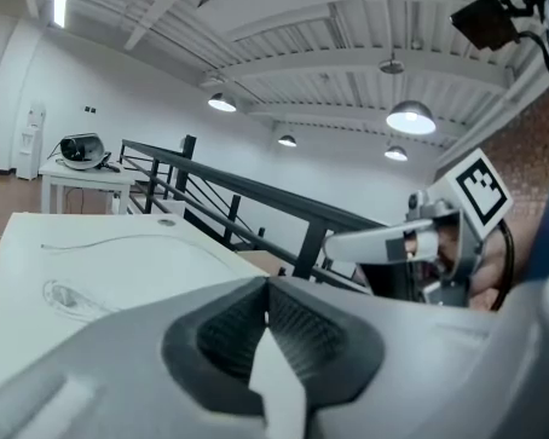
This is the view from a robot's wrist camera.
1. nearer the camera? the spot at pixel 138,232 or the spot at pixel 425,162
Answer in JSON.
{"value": "spot at pixel 138,232"}
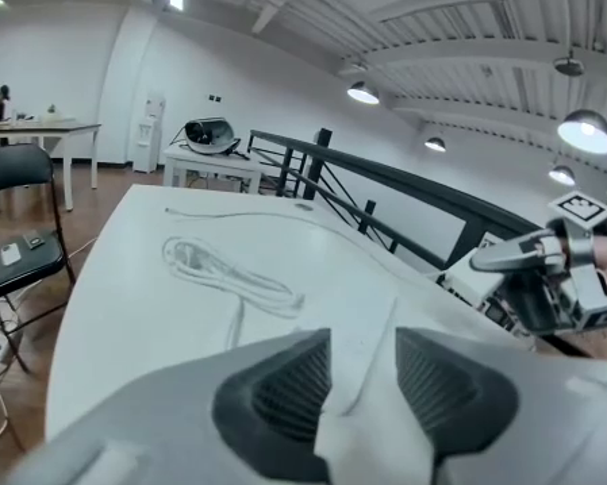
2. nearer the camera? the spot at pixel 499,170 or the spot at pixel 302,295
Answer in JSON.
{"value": "spot at pixel 302,295"}
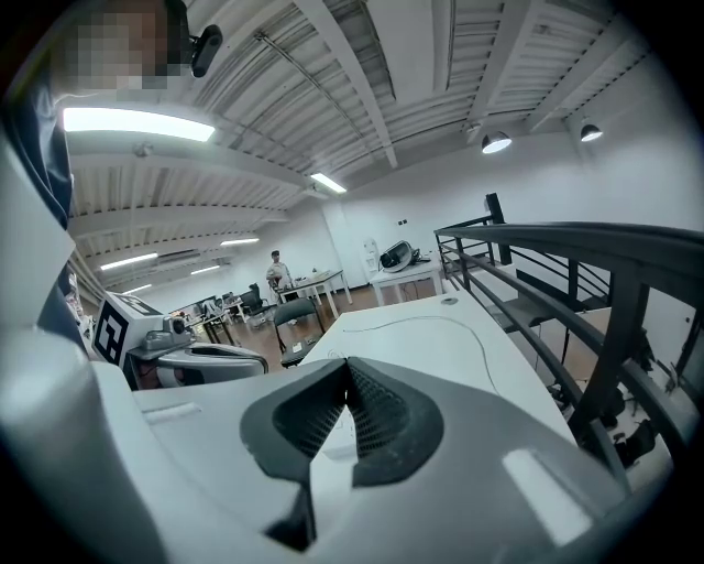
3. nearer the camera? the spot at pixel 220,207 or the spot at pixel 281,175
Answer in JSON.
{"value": "spot at pixel 281,175"}
